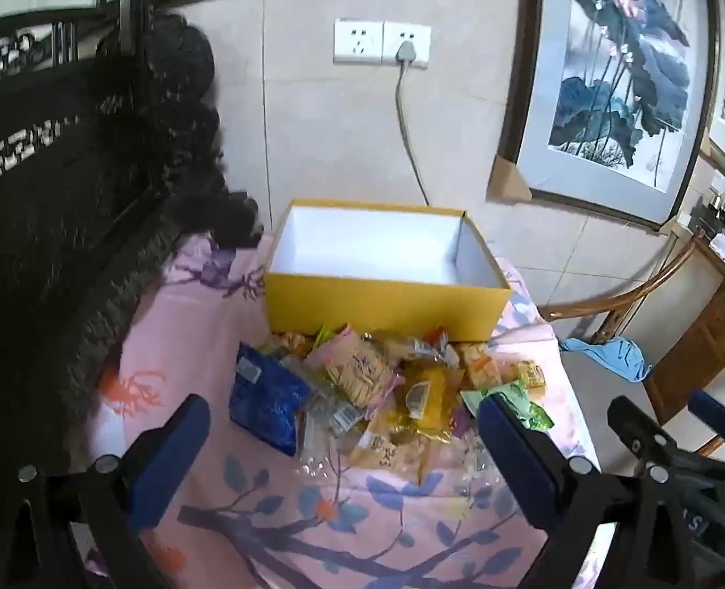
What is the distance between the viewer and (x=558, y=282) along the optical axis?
0.851 m

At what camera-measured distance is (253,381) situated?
12.28 inches

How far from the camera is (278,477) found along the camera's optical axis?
29.0 centimetres

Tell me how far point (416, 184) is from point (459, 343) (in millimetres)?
369

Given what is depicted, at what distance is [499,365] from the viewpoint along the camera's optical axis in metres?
0.404

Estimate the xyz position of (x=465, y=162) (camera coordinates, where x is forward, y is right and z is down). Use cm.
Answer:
(61.4, 21.6, -27.3)

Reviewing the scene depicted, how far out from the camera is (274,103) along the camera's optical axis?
526 millimetres

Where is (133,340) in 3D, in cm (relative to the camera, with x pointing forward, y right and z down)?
(38.5, -32.9, 6.5)

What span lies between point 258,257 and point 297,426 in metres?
0.318

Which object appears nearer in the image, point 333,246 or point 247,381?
point 247,381

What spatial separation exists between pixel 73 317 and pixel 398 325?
1.396 feet

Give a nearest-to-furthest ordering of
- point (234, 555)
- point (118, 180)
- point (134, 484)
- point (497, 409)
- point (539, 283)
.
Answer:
point (134, 484), point (497, 409), point (234, 555), point (118, 180), point (539, 283)

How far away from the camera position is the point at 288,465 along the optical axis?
300 millimetres

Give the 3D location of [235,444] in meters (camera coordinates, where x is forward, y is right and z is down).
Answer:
(0.310, -0.137, 0.164)

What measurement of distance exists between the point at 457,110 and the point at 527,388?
500mm

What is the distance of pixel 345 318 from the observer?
41.7 cm

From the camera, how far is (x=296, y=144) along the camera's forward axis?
1.930 feet

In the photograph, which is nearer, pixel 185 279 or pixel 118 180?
pixel 118 180

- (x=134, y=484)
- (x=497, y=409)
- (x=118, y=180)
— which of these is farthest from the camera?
(x=118, y=180)

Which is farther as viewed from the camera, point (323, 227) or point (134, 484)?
point (323, 227)

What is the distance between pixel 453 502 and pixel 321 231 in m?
0.480

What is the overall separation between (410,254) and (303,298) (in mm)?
283

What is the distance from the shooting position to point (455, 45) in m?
0.444
